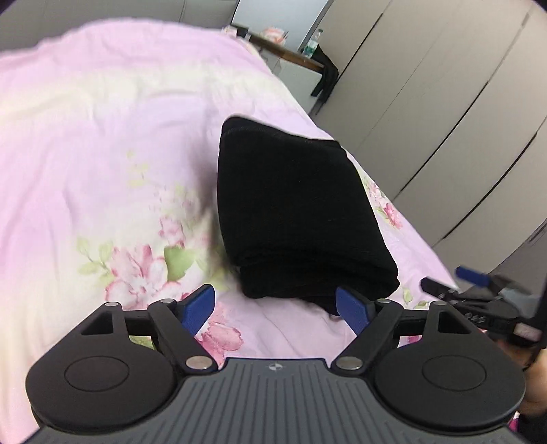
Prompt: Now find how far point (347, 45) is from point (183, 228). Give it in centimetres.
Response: 192.1

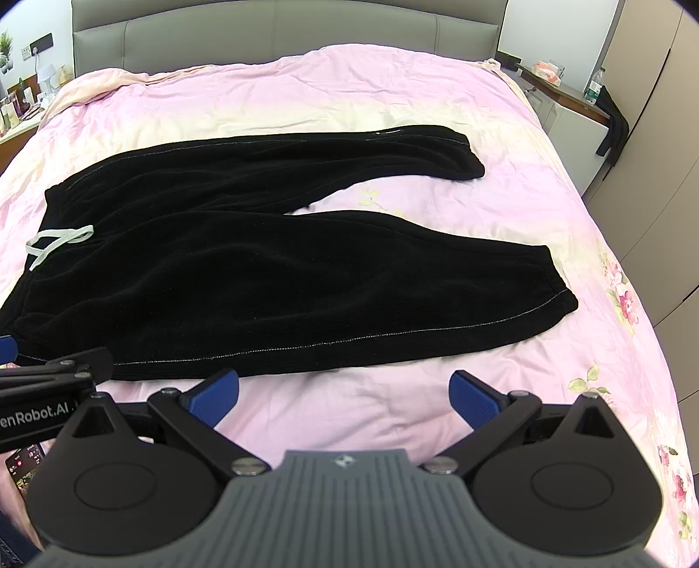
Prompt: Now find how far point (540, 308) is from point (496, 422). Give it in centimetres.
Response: 42.2

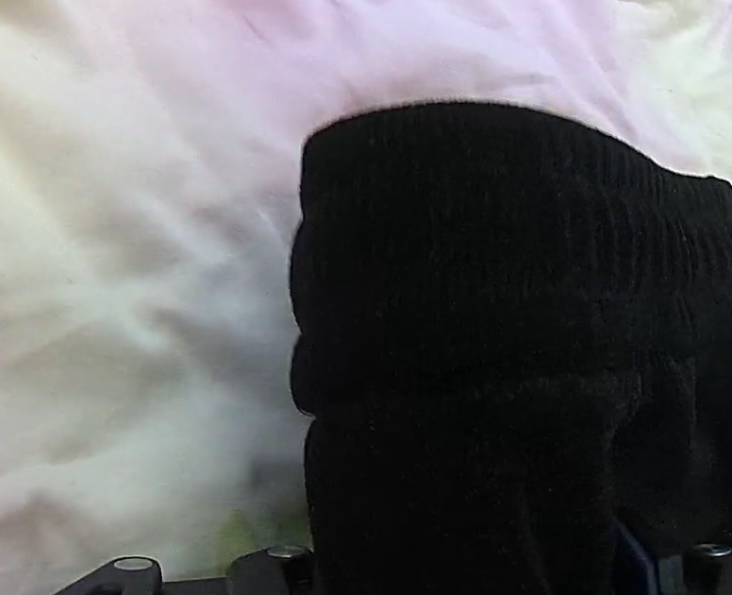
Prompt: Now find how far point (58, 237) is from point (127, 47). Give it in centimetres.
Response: 5.2

